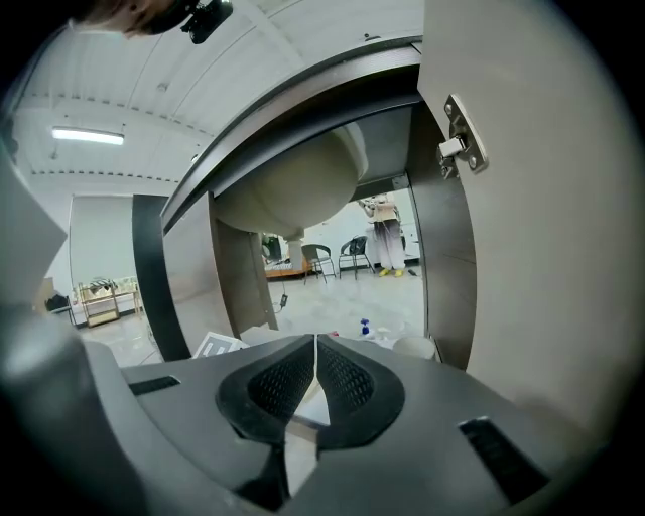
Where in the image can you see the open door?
(534, 222)

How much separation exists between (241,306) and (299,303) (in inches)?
42.22

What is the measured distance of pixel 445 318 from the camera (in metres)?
0.25

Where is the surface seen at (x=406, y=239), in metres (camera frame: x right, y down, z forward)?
(1.442, -0.338, 2.302)

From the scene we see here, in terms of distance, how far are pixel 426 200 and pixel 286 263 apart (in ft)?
10.33

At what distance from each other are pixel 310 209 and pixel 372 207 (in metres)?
1.80

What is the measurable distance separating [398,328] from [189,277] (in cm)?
102.5

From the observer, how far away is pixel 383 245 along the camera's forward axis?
6.847 ft

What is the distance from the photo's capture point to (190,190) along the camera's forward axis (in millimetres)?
250

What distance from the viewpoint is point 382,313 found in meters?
1.05

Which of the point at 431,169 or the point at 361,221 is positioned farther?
the point at 361,221

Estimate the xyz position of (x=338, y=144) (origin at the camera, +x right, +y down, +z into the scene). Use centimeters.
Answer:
(3.8, -23.1, 26.1)

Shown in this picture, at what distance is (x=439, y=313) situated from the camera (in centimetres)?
29.8

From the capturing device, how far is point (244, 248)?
72.2 cm

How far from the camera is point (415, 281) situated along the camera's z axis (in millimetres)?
1586

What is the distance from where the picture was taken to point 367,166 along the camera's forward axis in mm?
398

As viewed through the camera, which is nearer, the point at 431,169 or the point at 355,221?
the point at 431,169

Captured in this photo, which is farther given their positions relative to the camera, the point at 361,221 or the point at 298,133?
the point at 361,221
